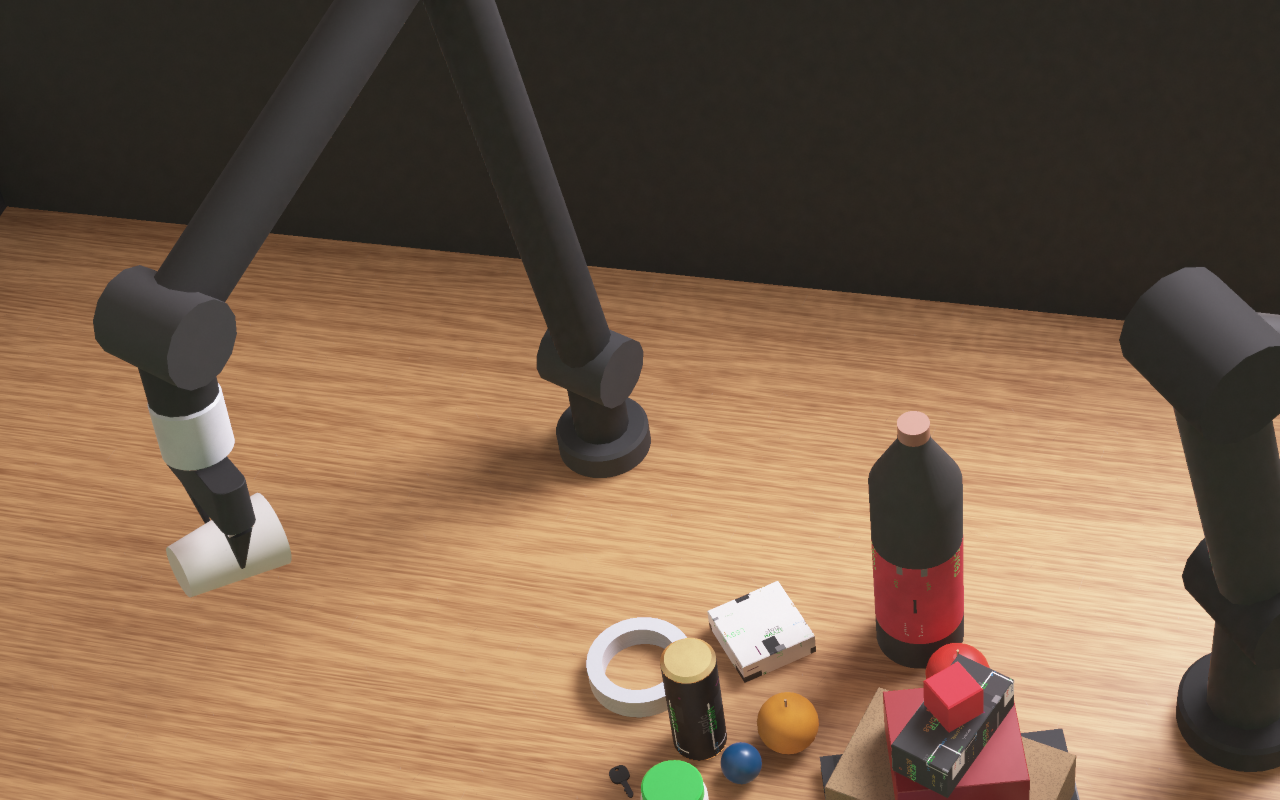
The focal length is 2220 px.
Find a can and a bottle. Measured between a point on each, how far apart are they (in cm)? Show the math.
Can: pixel (694, 698), depth ≈ 208.3 cm
Bottle: pixel (916, 545), depth ≈ 207.2 cm
Offset across the image ≈ 25.3 cm
Depth offset = 208.3 - 207.2 = 1.1 cm
Distance = √(offset across the image² + depth offset²) = √(25.3² + 1.1²) = 25.3 cm
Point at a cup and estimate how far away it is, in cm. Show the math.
Location: (217, 559)
Opposite edges: (175, 576), (280, 524)
Size in the image = √((280 - 175)² + (576 - 524)²) = 117 px
Real size ≈ 10.0 cm
Depth = focal length · real size / size in the image = 2220 · 10.0 / 117 = 189.7 cm
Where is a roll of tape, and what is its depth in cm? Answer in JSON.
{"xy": [615, 644], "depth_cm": 225.2}
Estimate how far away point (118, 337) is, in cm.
178.9
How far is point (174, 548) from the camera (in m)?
1.929
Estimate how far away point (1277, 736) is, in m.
2.065
